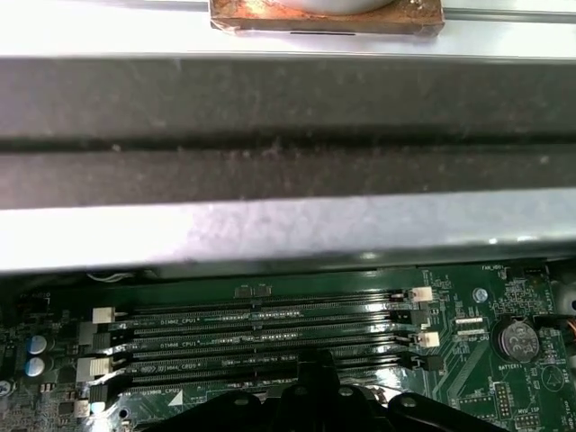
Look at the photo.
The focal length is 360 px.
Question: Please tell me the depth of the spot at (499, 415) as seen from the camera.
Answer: About 17.4 centimeters

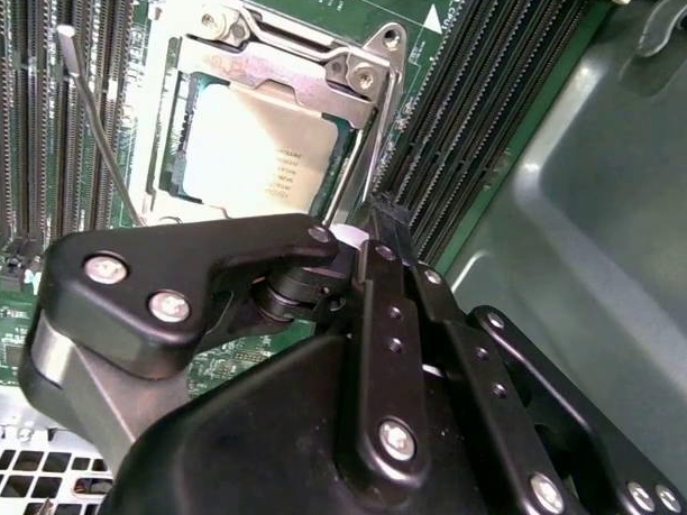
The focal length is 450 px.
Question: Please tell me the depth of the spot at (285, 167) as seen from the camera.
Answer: About 14.5 centimeters

